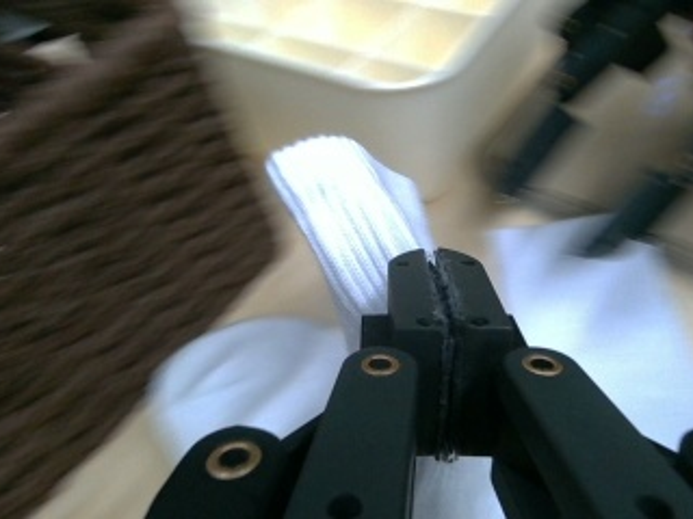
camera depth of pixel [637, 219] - 0.15 metres
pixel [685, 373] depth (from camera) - 0.17 metres
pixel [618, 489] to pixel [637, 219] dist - 0.13 metres
